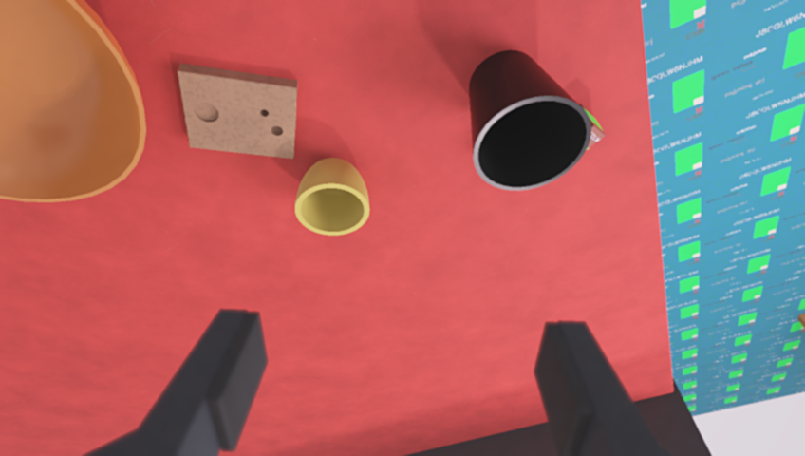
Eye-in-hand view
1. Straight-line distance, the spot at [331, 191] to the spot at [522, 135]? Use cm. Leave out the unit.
16.9
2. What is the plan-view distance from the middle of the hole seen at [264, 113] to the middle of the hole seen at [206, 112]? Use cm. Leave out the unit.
4.0
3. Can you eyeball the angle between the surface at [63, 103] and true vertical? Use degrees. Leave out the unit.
80
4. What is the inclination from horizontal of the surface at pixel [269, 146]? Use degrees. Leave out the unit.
0
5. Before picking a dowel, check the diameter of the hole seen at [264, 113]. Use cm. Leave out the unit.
0.6
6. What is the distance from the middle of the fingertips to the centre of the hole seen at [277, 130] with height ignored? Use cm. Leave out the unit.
14.7
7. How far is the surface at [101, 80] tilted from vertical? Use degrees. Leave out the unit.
56
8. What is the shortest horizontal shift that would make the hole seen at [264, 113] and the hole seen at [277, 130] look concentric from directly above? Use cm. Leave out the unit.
1.7
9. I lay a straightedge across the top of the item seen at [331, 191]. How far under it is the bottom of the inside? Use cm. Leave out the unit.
3.8
